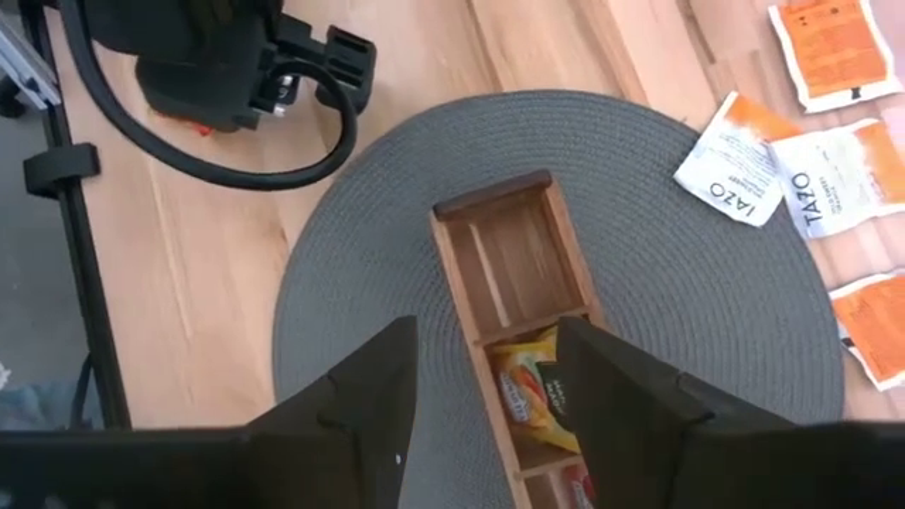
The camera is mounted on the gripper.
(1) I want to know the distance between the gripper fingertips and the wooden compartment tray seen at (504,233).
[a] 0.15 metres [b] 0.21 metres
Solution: b
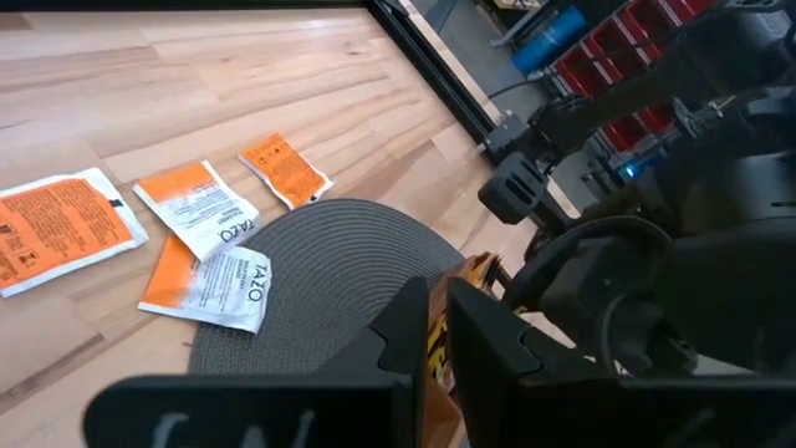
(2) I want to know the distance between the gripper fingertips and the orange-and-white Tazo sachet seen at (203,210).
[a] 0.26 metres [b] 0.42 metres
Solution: a
